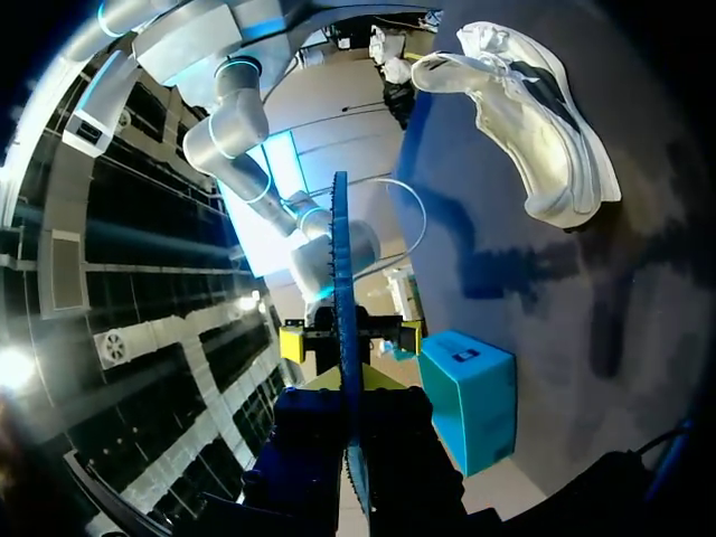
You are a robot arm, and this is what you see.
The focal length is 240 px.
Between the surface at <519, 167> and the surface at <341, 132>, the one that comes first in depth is the surface at <519, 167>.
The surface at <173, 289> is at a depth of 3.17 m.
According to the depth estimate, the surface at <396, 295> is 2.00 m from the camera.
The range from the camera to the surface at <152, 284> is 2.71 m.
